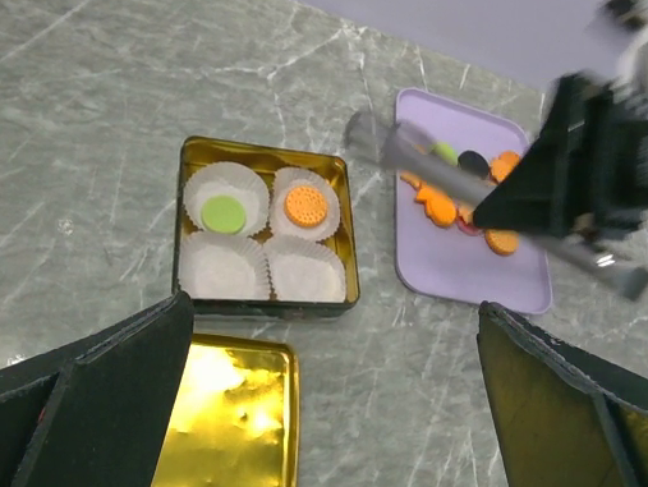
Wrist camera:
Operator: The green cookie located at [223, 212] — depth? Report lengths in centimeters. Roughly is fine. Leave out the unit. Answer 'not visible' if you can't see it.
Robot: 51
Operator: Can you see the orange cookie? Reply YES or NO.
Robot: YES
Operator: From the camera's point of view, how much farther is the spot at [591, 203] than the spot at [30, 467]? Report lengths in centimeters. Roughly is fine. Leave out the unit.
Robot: 21
